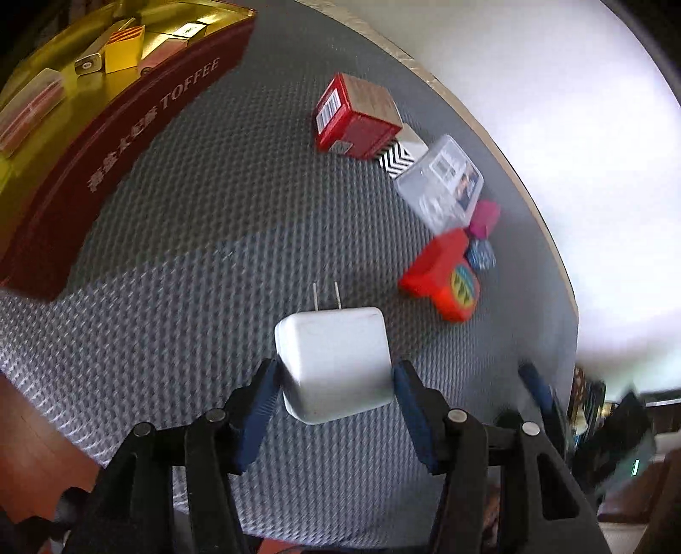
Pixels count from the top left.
**Question:** Depth difference? the grey mat at (204, 239) vs. the white plug charger at (334, 358). Reply in plain English.
**Answer:** Approximately 2.4 cm.

**Question:** Could you estimate how far the pink block at (485, 217) is from the camera? Reply in plain English.
**Answer:** The depth is 21.2 cm.

**Question:** Kindly provide the distance between the red block at (434, 264) and the pink block at (485, 217). Reply in plain English.
**Answer:** The distance is about 9.9 cm.

**Question:** Say the depth of the red box at (362, 122). Reply in plain English.
**Answer:** Looks like 14.9 cm.

**Question:** Which object lies further away from the lens, the surface at (369, 353) or the red block at (434, 264)? Reply in plain English.
**Answer:** The more distant is the red block at (434, 264).

**Question:** How far is the surface at (520, 392) from where the picture was taken? Reply in plain English.
**Answer:** Roughly 28.1 cm.

**Question:** What's the z-distance of the surface at (475, 321) from the camera? Reply in plain English.
**Answer:** It's roughly 24.5 cm from the lens.

**Question:** Which is farther from the spot the photo was taken from, the surface at (510, 137) or the surface at (153, 396)? Reply in plain English.
**Answer:** That would be the surface at (510, 137).

